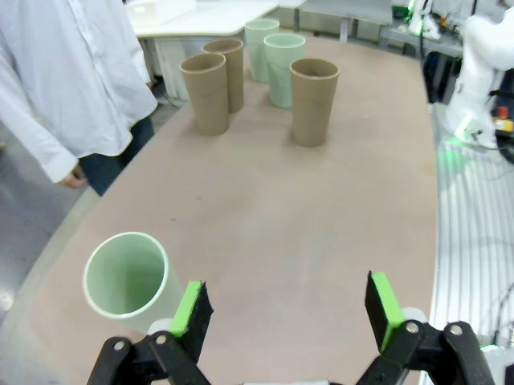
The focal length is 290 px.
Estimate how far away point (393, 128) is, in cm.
60.5
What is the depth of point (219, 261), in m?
0.421
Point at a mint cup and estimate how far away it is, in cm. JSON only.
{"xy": [284, 48], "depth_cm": 53.2}
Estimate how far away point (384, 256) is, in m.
0.410
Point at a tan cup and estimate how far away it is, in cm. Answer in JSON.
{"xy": [309, 103], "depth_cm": 48.5}
